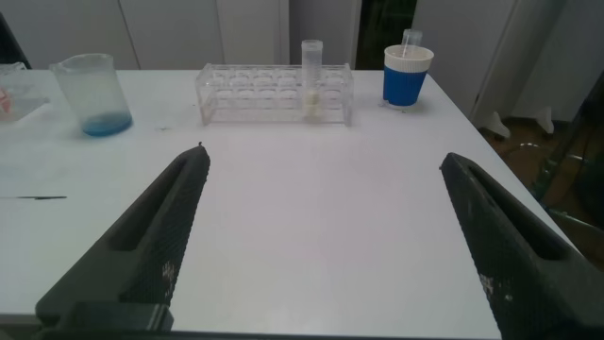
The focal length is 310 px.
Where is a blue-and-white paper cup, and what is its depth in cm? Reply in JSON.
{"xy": [406, 70], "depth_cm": 48.3}
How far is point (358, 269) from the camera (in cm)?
28.4
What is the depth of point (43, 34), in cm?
123.5
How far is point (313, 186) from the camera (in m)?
0.37
